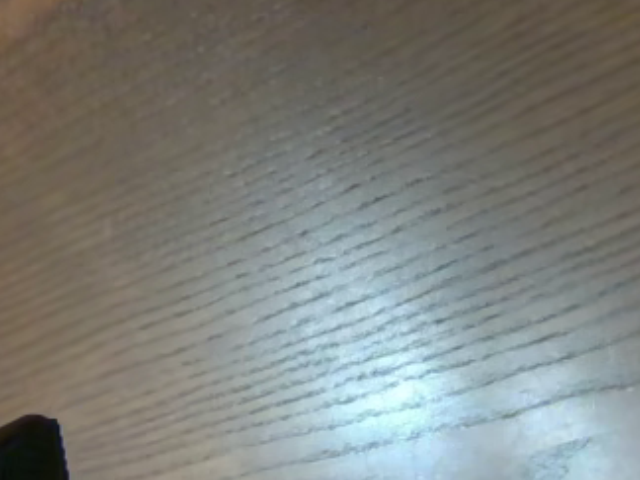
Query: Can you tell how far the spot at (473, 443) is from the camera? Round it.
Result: Close to 21 cm.
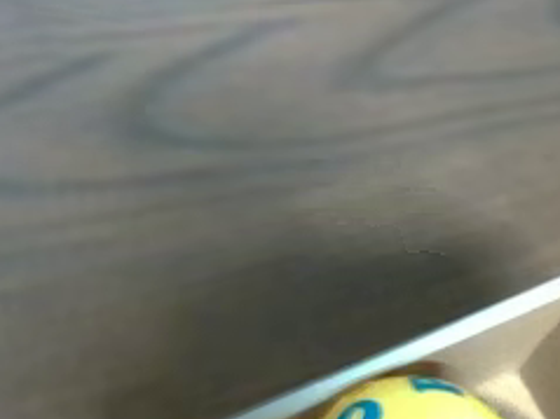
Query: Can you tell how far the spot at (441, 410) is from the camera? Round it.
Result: Close to 20 cm.
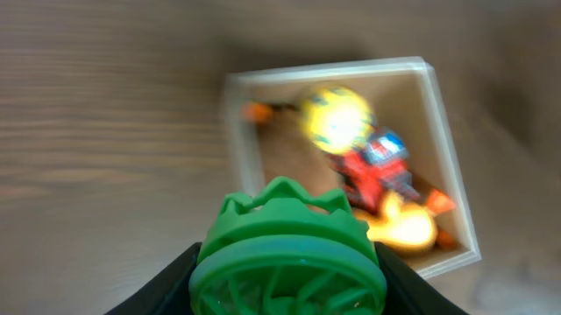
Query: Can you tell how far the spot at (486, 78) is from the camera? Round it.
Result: Close to 43 cm.
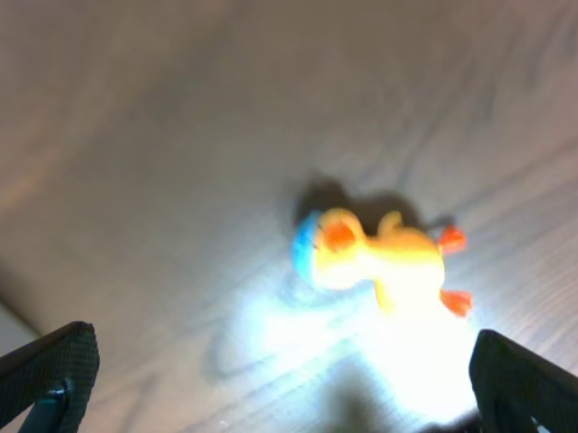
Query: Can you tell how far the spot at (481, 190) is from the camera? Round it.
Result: Close to 28 cm.
